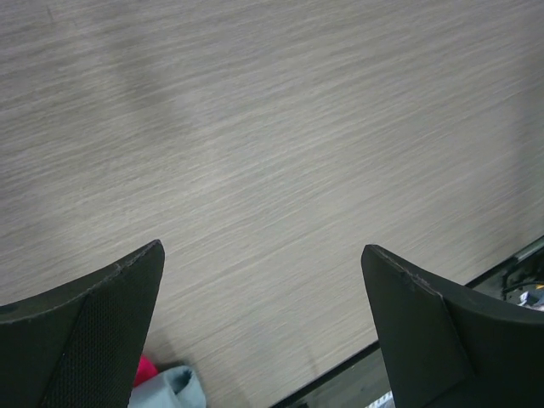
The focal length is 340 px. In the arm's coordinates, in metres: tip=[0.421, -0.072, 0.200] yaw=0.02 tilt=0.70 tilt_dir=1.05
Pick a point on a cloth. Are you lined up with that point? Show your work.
Cloth: at (165, 390)
Spot straight below the gripper: (189, 173)
Gap right in the picture ≈ -0.045 m
Gap up in the picture ≈ -0.199 m
Picture right, in the arm's axes = (cos(yaw), sin(yaw)) = (cos(0.02), sin(0.02)) = (1.000, 0.020)
Picture up, in the arm's axes = (-sin(yaw), cos(yaw)) = (-0.020, 1.000)
Move = gap right * picture right + gap up * picture up = -0.045 * (1.000, 0.020) + (-0.199) * (-0.020, 1.000) = (-0.041, -0.200) m
Goal = tip + move = (0.421, -0.072) + (-0.041, -0.200) = (0.380, -0.272) m
Length of the move = sqrt((-0.041)^2 + (-0.200)^2) = 0.204 m
Lined up (within 0.02 m)? 0.204 >= 0.02, so no
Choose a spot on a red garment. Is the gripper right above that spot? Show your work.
Red garment: at (146, 371)
Spot straight below the gripper: (189, 173)
Gap right in the picture ≈ -0.060 m
Gap up in the picture ≈ -0.200 m
Picture right, in the arm's axes = (cos(yaw), sin(yaw)) = (cos(0.02), sin(0.02)) = (1.000, 0.020)
Picture up, in the arm's axes = (-sin(yaw), cos(yaw)) = (-0.020, 1.000)
Move = gap right * picture right + gap up * picture up = -0.060 * (1.000, 0.020) + (-0.200) * (-0.020, 1.000) = (-0.056, -0.201) m
Goal = tip + move = (0.421, -0.072) + (-0.056, -0.201) = (0.365, -0.273) m
Length of the move = sqrt((-0.056)^2 + (-0.201)^2) = 0.209 m
Lined up (within 0.02 m)? 0.209 >= 0.02, so no
